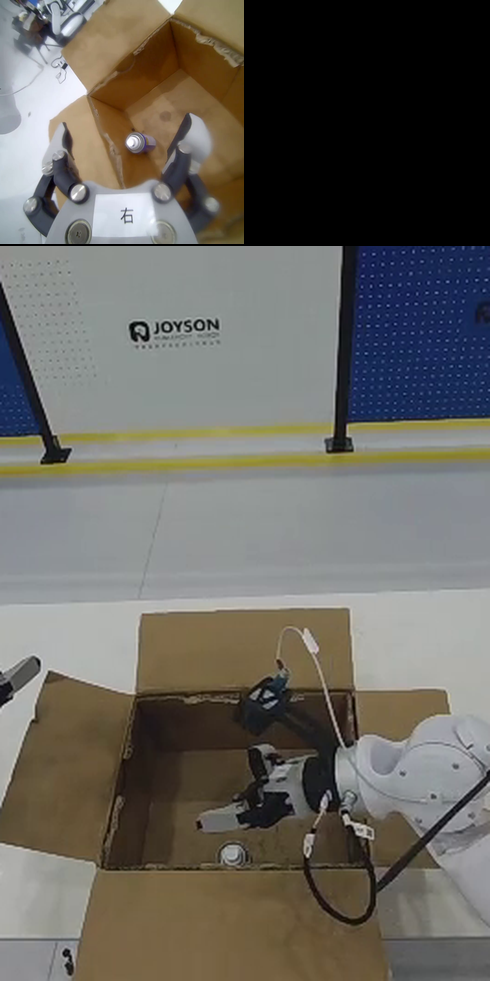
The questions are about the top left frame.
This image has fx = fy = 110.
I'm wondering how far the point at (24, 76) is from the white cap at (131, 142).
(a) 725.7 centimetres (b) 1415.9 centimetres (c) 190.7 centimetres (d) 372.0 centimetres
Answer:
(d)
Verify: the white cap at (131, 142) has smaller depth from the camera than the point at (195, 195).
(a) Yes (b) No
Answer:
(b)
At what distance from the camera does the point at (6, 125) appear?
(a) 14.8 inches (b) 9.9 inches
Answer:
(a)
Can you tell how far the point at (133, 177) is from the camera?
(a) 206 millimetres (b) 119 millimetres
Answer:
(a)
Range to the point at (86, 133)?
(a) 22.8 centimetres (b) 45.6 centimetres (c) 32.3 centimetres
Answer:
(a)
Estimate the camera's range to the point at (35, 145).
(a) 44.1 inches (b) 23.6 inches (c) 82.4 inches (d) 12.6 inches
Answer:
(c)
